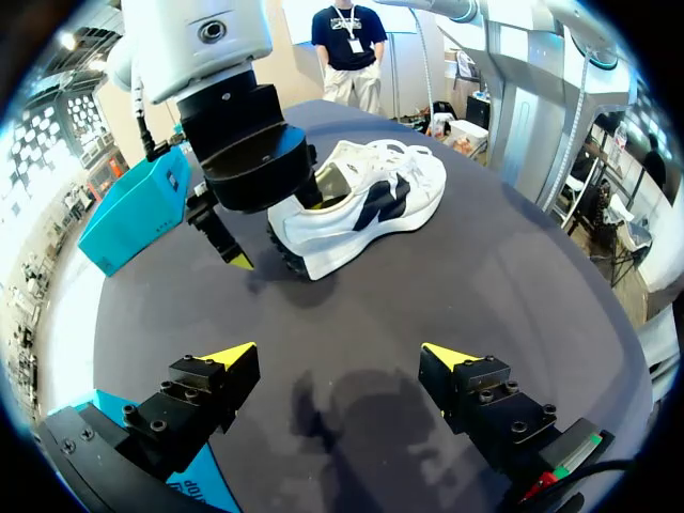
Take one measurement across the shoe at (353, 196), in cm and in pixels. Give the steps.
True size ≈ 12.1 cm
Edge pixels: (332, 153), (375, 238)
Size in the image = √((375 − 332)² + (238 − 153)²) = 95 px
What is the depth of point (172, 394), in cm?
4.9
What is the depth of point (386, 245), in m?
0.30
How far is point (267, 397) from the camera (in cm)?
19.8
